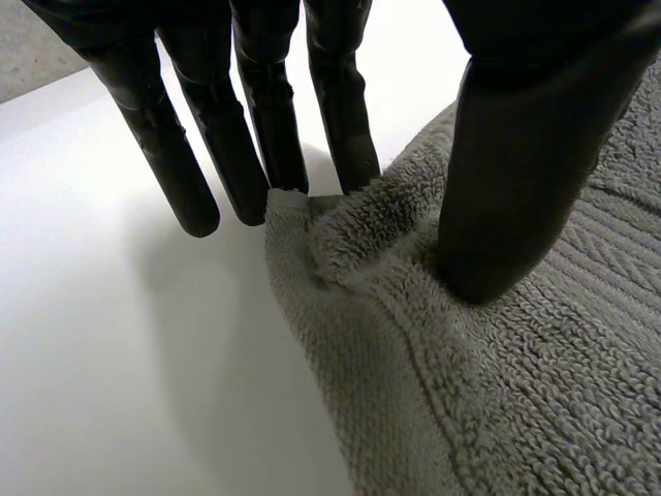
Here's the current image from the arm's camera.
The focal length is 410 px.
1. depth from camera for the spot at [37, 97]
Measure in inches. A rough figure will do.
approx. 17 in
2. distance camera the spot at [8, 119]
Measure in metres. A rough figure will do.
approx. 0.39 m
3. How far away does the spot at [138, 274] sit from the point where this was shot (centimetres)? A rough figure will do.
approx. 23 cm
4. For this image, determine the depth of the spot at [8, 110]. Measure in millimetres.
approx. 409 mm
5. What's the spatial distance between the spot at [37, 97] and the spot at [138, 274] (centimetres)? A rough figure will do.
approx. 33 cm
